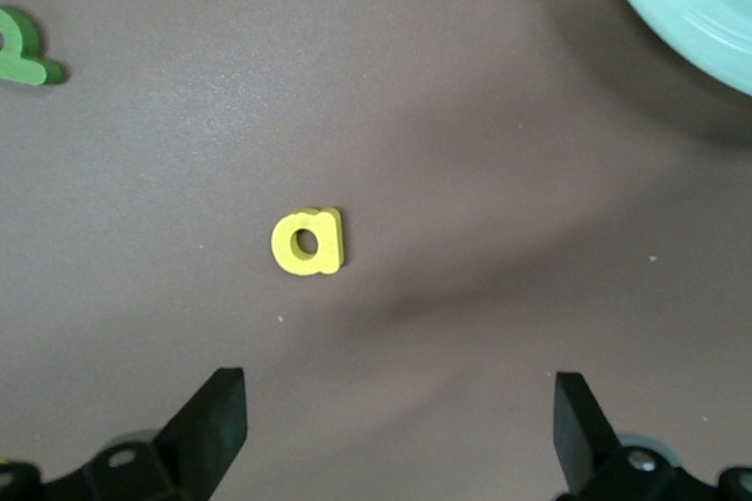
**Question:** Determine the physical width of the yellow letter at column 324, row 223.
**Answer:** 3 centimetres wide.

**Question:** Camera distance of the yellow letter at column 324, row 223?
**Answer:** Maybe 20 centimetres.

